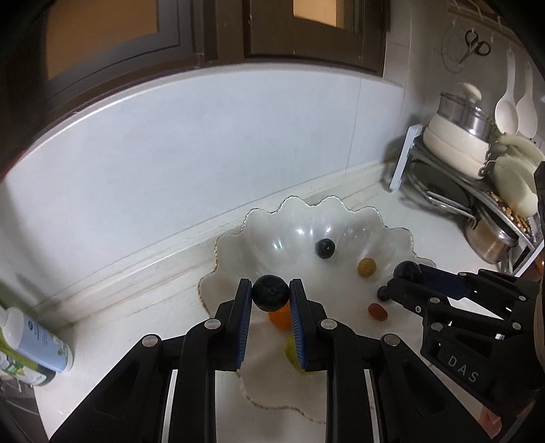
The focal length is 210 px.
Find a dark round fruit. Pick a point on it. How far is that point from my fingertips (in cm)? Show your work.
Where the fingertips would meet: at (269, 285), depth ~ 13.1 cm
Dark round fruit: at (269, 289), depth ~ 11.7 cm
Forward = object depth - fingertip depth = 11.7 - 13.1 = -1.4 cm
Right of the fingertips ~ 0.0 cm
Down from the fingertips ~ -0.1 cm
Distance = sqrt(forward**2 + right**2 + down**2) = sqrt((-1.4)**2 + 0.0**2 + (-0.1)**2) = 1.4 cm
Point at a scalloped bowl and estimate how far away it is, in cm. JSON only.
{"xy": [275, 243], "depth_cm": 29.1}
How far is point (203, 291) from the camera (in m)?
0.20
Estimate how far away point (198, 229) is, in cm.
28.0
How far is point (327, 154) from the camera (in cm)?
33.0
